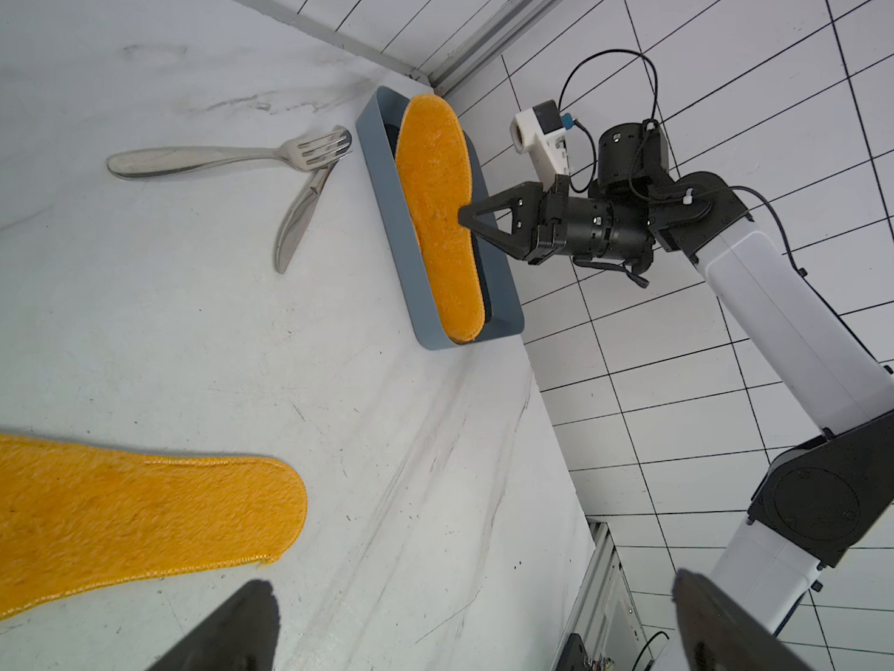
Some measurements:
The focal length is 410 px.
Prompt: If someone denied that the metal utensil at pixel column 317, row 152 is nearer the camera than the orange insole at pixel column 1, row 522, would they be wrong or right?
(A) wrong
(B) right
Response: B

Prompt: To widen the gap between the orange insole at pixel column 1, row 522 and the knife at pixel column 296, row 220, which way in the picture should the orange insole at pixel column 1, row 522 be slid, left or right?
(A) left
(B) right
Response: A

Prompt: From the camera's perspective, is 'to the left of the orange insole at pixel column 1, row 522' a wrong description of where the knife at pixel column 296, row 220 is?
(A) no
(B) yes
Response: B

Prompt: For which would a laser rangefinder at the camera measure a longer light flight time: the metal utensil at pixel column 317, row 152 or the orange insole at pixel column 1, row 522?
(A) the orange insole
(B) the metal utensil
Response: B

